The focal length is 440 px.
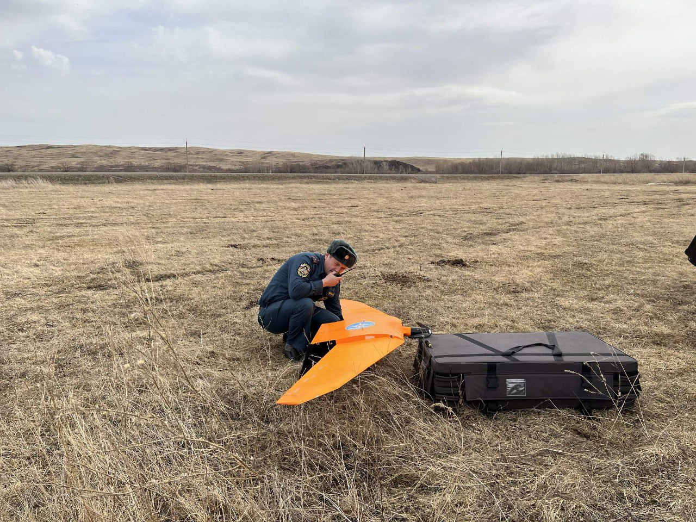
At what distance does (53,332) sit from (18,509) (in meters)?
3.05

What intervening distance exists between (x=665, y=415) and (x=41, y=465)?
14.1 feet

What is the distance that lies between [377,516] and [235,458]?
83 centimetres

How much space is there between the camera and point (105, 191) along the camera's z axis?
22688 mm

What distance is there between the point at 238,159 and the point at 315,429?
7674 cm

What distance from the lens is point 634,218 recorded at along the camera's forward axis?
13398mm

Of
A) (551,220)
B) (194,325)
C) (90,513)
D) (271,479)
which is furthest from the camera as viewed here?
(551,220)

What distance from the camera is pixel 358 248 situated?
9.77 metres

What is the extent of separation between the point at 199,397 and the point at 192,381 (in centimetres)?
35

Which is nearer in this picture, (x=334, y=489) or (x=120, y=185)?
(x=334, y=489)

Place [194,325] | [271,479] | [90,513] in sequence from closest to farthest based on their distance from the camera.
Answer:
[90,513] < [271,479] < [194,325]

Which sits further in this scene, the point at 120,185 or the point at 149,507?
the point at 120,185

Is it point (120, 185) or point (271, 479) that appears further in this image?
point (120, 185)

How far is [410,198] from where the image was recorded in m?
21.3

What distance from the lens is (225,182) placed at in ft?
98.9

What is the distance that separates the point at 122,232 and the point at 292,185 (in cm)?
1835

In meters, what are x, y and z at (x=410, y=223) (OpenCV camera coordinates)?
(1.90, -1.14, 13.41)

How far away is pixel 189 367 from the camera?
158 inches

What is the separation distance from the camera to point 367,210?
658 inches

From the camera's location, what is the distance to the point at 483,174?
142 ft

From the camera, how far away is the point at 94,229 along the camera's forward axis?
11797 millimetres

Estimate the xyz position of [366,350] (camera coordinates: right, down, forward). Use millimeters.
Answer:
(141, 693, 3436)

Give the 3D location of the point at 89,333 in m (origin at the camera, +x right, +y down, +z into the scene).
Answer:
(-2.91, 0.82, 4.99)
